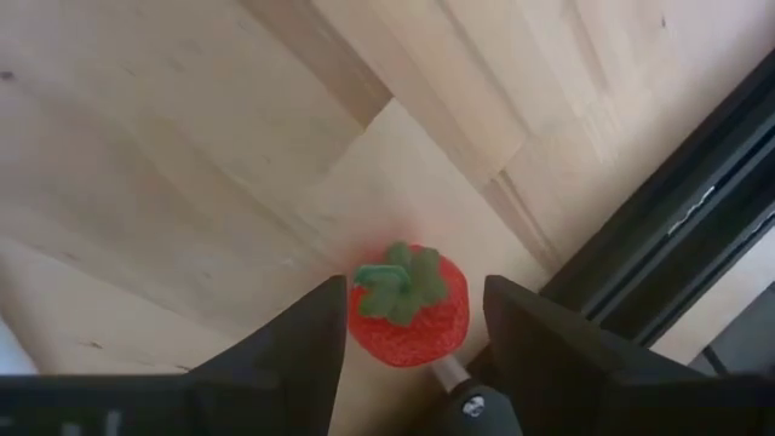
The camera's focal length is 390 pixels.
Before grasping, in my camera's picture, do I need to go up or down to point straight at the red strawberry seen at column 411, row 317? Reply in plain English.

Shift down, then it points at the red strawberry seen at column 411, row 317.

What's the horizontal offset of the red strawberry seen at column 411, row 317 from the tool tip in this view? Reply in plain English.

0.3 cm to the left, approximately.

